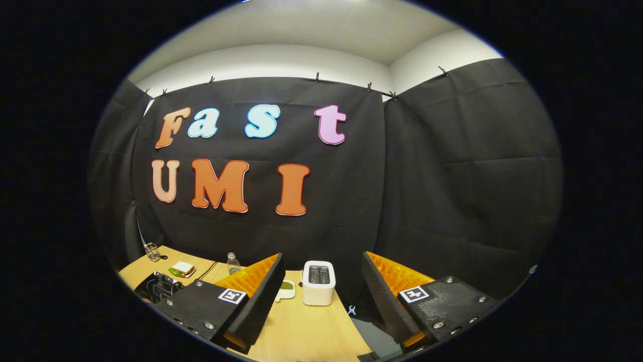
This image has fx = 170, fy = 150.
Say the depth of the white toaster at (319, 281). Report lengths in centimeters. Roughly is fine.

Around 47 cm.

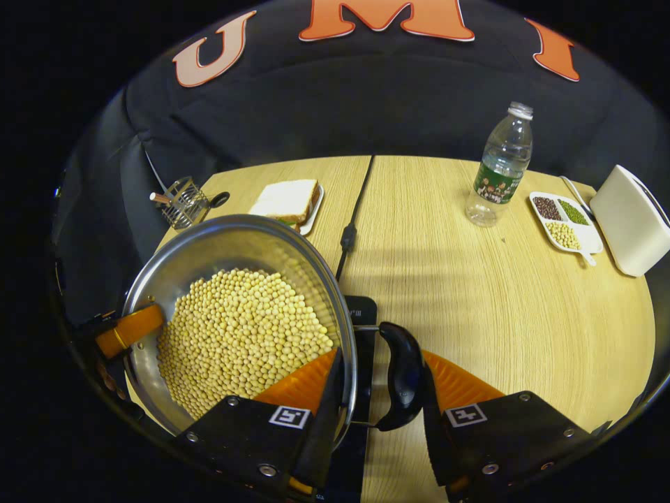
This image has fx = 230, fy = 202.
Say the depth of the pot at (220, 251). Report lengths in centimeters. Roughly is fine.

Around 22 cm.

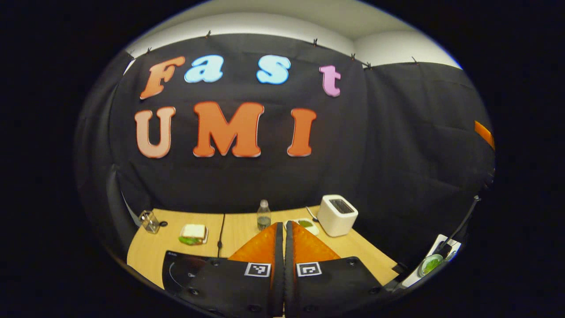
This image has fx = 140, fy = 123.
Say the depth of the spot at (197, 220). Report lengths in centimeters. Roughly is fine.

Around 54 cm.

